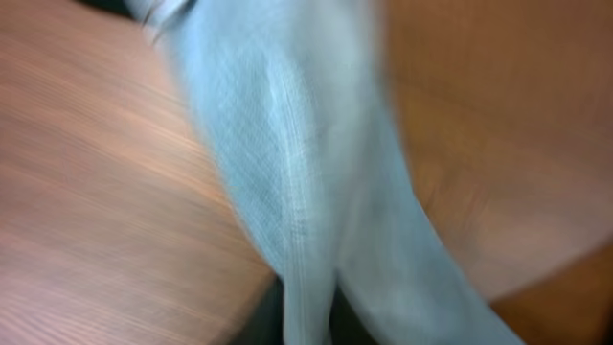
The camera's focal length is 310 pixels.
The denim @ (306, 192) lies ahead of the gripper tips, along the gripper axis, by 12 cm.
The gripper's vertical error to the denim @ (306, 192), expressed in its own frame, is 4 cm down.
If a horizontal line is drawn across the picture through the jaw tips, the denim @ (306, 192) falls above it.
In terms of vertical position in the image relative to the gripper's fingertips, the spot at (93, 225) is further up.
